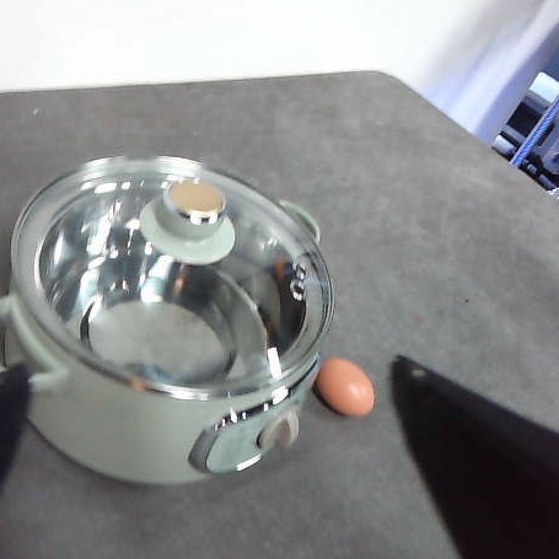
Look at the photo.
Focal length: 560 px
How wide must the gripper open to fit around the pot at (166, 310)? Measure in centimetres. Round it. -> 23 centimeters
